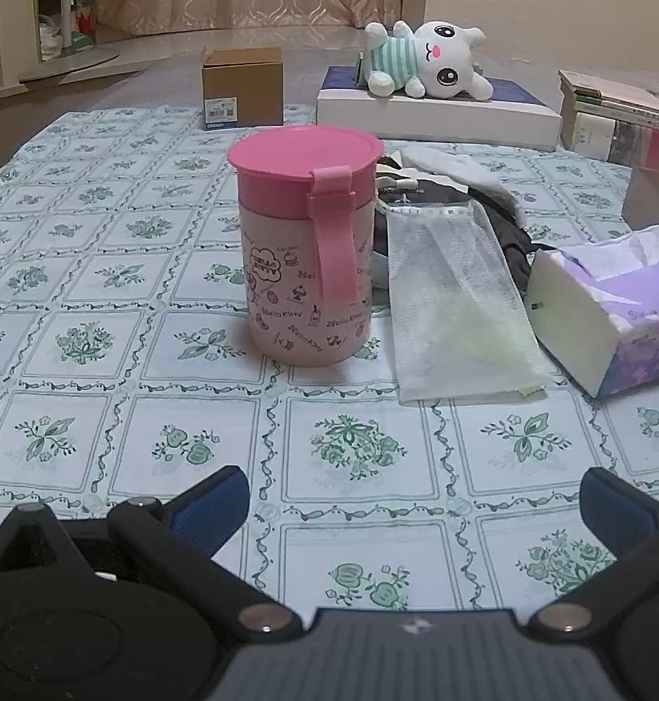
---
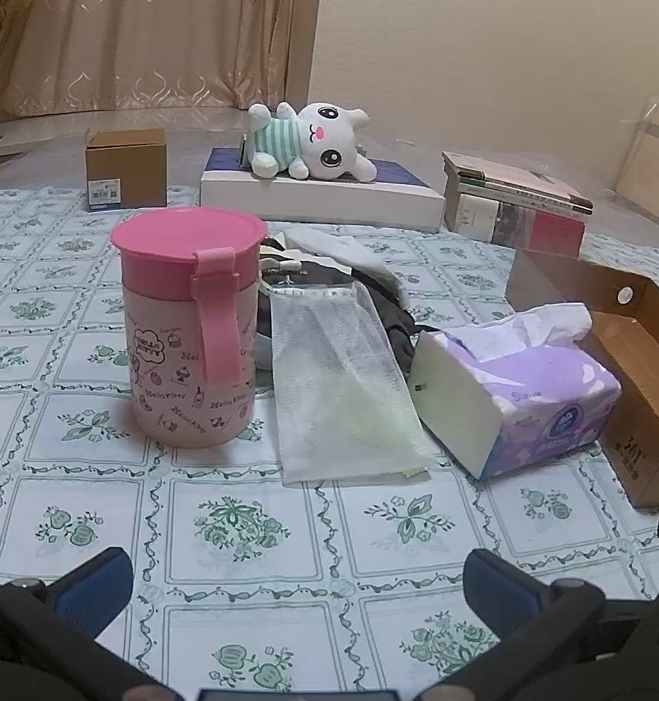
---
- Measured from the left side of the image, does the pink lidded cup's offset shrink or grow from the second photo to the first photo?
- grow
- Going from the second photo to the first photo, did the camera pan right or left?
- left
